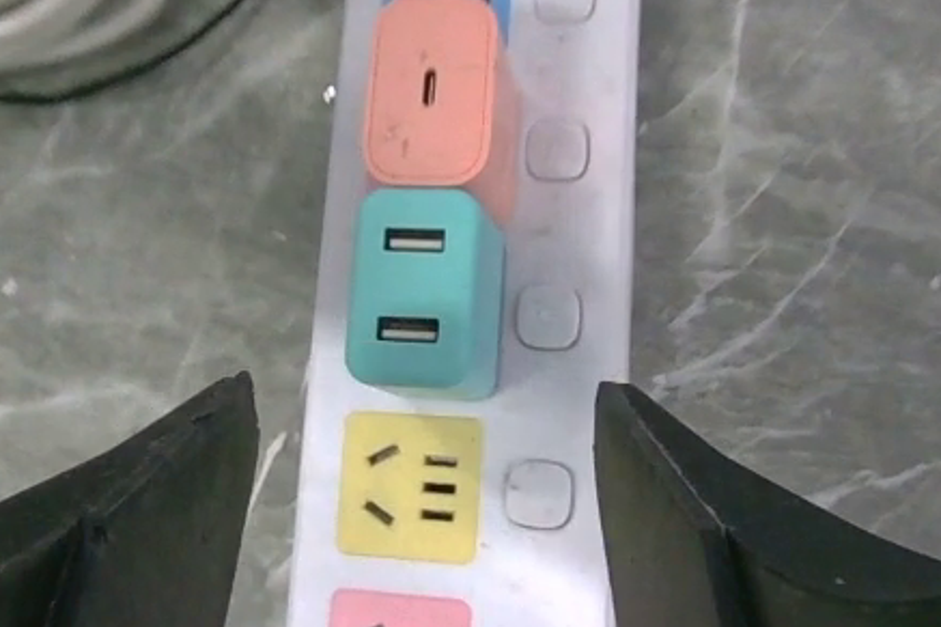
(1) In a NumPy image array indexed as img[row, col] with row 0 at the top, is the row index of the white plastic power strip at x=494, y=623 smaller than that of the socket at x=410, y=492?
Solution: no
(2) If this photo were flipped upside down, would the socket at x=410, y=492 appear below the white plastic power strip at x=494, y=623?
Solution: yes
